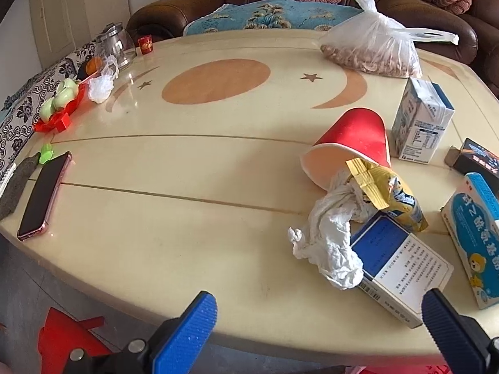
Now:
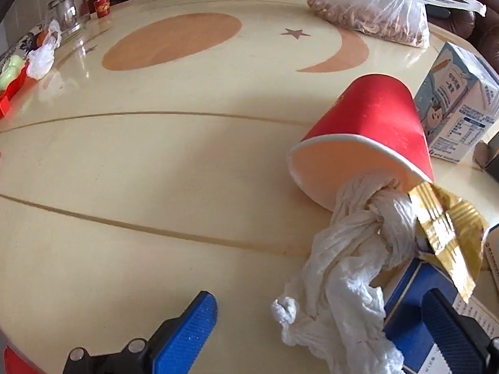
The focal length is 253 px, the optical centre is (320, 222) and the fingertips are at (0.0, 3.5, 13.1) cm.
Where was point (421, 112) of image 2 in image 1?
[396, 129]
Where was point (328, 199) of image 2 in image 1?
[326, 184]
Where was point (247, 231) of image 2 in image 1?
[277, 202]
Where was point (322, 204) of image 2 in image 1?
[323, 187]
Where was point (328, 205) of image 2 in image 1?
[327, 188]
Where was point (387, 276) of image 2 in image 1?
[359, 224]
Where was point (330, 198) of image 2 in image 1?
[327, 183]
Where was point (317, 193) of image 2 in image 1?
[320, 181]
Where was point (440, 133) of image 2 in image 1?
[406, 143]
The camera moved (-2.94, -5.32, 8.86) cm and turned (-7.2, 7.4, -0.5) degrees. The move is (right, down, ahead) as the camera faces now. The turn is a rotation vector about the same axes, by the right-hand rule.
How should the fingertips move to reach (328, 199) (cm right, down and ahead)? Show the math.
Match in image 1: (326, 184)
Lens distortion: small
Corrected for the turn = (326, 184) rotated by (7.2, -7.4, 0.5) degrees = (293, 150)
Shift in y = 150 - 199 = -49 px
Pixels from centre = 150 - 222 = -72 px
Depth = (focal length * move down - pixels from centre * move ahead) / shift = (253 * (-5.32) - (-72) * 8.86) / (-49) = (-1345.96 - (-637.92)) / (-49) = -708.04 / (-49) = 14.4 cm
Right of the camera = (x - centre x) * depth / focal length = (328 - 320) * 14.4 / 253 = 0.5 cm
Down from the camera = (y - centre y) * depth / focal length = (199 - 222) * 14.4 / 253 = -1.3 cm
From the fingertips = (right, down, depth) - fingertips = (0.5, -1.3, 14.4) - (0.0, 3.5, 13.1) = (0.5, -4.8, 1.3) cm
Is that point where the fingertips would close? no
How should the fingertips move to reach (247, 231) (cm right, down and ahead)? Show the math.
Match in image 1: (277, 202)
Lens distortion: small
Corrected for the turn = (277, 202) rotated by (7.2, -7.4, 0.5) degrees = (242, 168)
Shift in y = 168 - 231 = -63 px
Pixels from centre = 168 - 222 = -54 px
Depth = (focal length * move down - pixels from centre * move ahead) / shift = (253 * (-5.32) - (-54) * 8.86) / (-63) = (-1345.96 - (-478.44)) / (-63) = -867.52 / (-63) = 13.8 cm
Right of the camera = (x - centre x) * depth / focal length = (247 - 320) * 13.8 / 253 = -4.0 cm
Down from the camera = (y - centre y) * depth / focal length = (231 - 222) * 13.8 / 253 = 0.5 cm
From the fingertips = (right, down, depth) - fingertips = (-4.0, 0.5, 13.8) - (0.0, 3.5, 13.1) = (-4.0, -3.0, 0.7) cm
Is that point where the fingertips would close? no
